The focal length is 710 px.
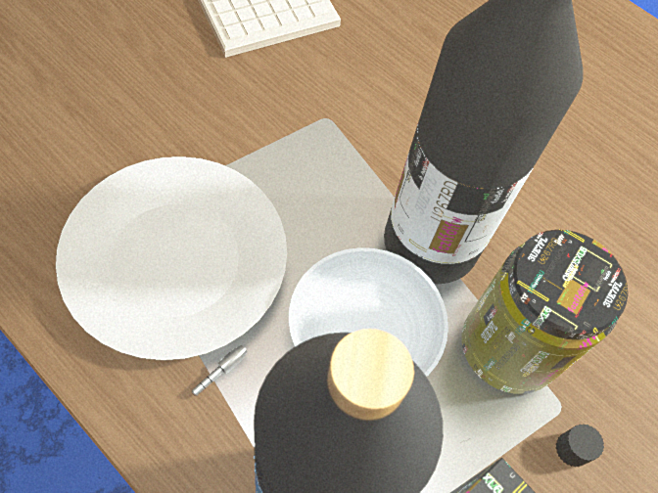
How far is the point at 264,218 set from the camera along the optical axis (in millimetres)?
622

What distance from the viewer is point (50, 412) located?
1.306 meters

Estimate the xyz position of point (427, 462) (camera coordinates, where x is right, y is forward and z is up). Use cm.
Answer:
(4.3, 31.0, -9.4)

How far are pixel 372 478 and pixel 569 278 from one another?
253 millimetres

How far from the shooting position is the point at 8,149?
2.140 feet

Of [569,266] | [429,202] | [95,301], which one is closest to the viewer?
[569,266]

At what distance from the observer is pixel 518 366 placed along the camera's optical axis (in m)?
0.527

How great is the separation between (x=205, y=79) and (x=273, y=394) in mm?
473

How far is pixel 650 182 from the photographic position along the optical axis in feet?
2.284

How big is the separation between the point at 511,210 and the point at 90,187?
39.1 centimetres

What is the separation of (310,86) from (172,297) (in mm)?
267

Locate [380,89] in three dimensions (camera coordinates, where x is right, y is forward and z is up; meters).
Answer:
(0.052, 0.723, 0.161)

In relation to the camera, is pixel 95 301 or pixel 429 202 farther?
pixel 95 301

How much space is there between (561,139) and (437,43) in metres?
0.167

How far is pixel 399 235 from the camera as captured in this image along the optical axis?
1.947 ft

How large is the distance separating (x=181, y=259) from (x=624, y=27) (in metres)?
0.553

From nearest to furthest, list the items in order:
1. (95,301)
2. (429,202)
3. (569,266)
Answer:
(569,266) < (429,202) < (95,301)

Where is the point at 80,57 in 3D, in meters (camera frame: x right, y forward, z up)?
(-0.253, 0.711, 0.193)

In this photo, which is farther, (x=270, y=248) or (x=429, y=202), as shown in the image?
(x=270, y=248)

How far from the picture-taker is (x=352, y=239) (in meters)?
0.638

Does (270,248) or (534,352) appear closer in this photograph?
(534,352)

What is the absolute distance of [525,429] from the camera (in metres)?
0.569

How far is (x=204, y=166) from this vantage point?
64.1 centimetres
